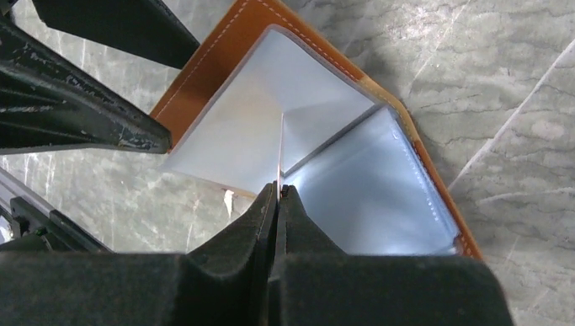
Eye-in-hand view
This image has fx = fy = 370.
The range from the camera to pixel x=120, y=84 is 0.284 metres.
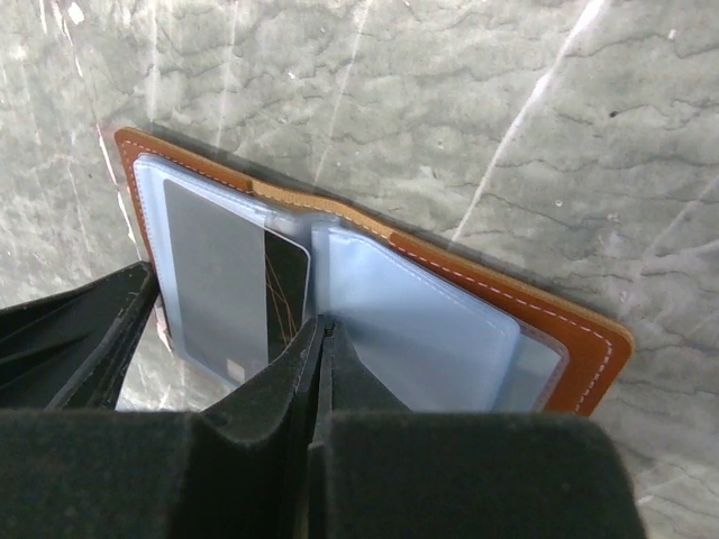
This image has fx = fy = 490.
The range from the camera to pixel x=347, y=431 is 0.032 metres.
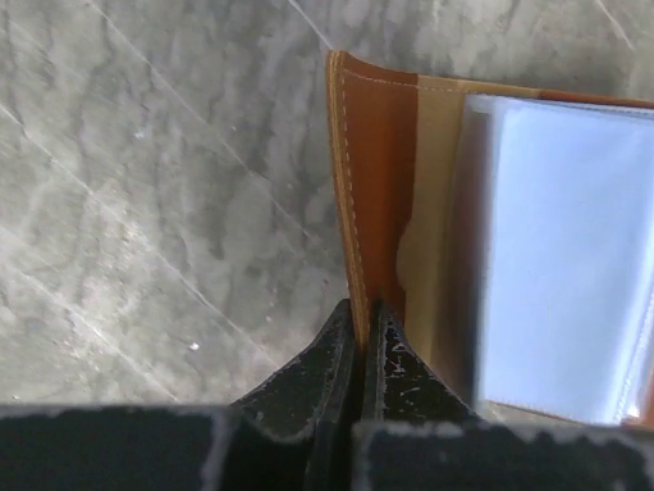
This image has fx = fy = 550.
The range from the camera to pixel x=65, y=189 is 0.155 metres.
